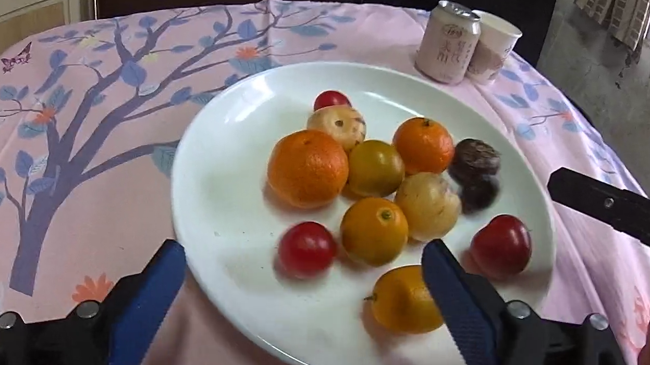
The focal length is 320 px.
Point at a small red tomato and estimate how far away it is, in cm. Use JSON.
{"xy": [306, 246], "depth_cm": 14.6}
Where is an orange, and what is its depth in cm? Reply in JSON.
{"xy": [308, 166], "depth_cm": 17.2}
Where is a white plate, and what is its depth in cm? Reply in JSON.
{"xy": [228, 227], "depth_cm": 17.4}
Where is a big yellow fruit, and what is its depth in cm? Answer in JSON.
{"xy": [404, 307], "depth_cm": 12.8}
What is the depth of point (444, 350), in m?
0.129
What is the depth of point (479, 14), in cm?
35.2
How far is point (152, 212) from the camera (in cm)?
18.5
